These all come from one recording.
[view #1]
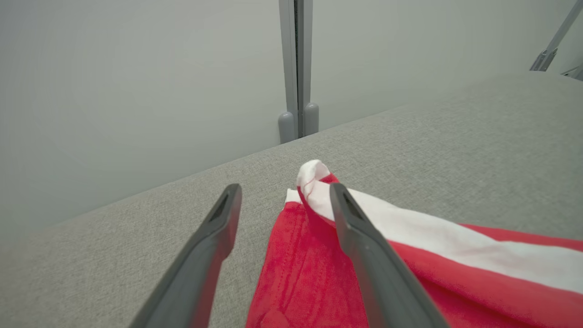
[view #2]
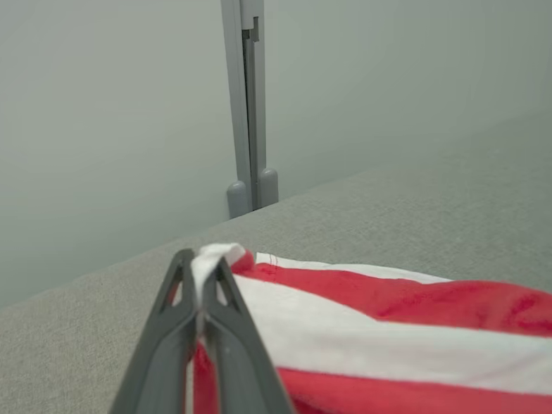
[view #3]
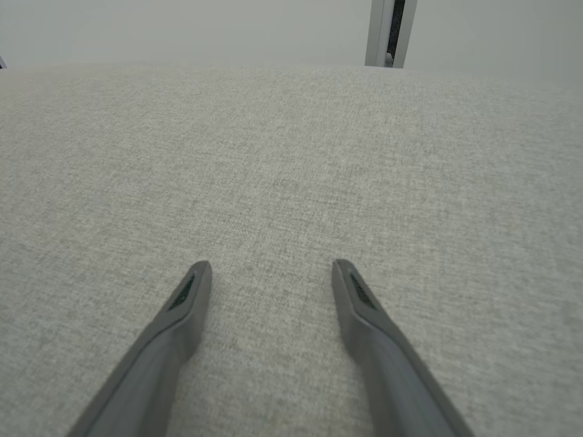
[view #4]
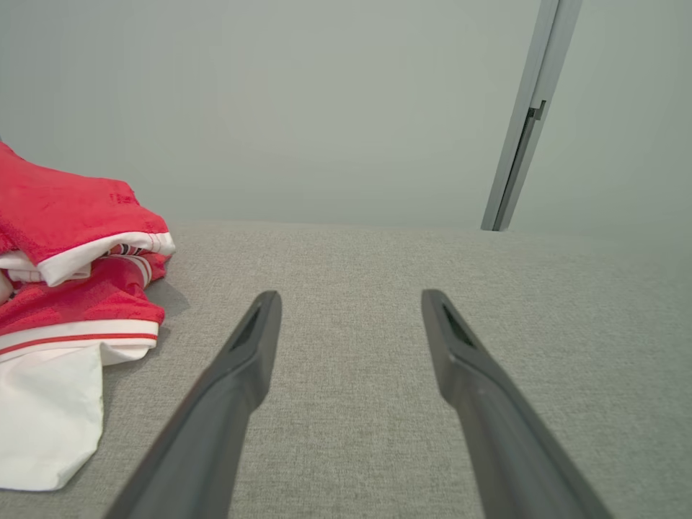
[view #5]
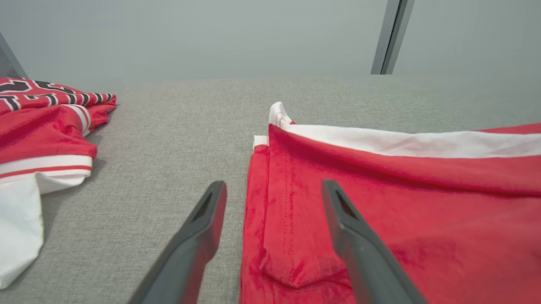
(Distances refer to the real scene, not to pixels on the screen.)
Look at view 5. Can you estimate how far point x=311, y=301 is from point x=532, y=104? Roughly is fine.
Point x=532, y=104 and point x=311, y=301 sit about 396 mm from each other.
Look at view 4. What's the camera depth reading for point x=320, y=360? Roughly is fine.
The camera sees point x=320, y=360 at a depth of 244 mm.
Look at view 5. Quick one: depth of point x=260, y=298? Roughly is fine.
The z-distance from the camera to point x=260, y=298 is 122 mm.
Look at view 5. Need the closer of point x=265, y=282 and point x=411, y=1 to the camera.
Weighing point x=265, y=282 against point x=411, y=1 for camera distance, the nearer is point x=265, y=282.
